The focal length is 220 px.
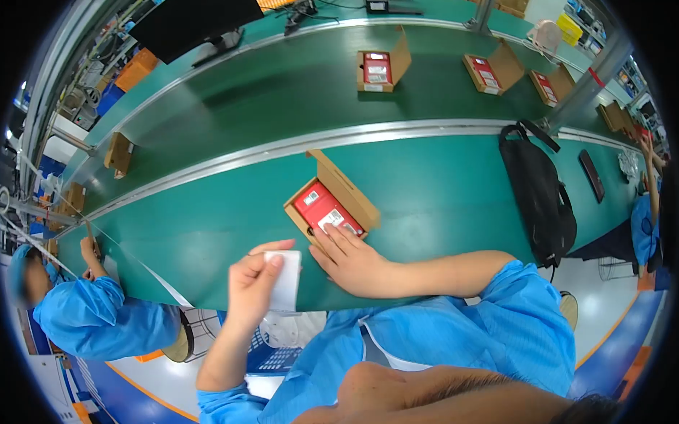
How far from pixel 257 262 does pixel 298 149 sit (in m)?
0.260

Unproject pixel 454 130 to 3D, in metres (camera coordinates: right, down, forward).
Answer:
(0.241, -0.172, 0.403)

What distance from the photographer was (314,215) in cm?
37.6

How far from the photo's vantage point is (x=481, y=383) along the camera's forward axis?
7.8 cm

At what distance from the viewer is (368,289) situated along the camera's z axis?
0.308 m

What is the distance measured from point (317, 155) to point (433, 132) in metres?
0.266

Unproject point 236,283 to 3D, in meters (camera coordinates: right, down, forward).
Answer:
(-0.115, 0.079, 0.220)

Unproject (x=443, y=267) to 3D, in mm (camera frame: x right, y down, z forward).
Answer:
(154, 81, 297)

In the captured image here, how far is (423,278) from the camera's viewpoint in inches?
11.64

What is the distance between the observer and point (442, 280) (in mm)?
289

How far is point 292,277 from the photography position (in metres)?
0.252

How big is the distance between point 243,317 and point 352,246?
18.9 cm

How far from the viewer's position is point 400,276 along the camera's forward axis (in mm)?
303

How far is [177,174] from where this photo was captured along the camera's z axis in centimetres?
46.4

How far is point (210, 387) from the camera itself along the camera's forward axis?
204 mm
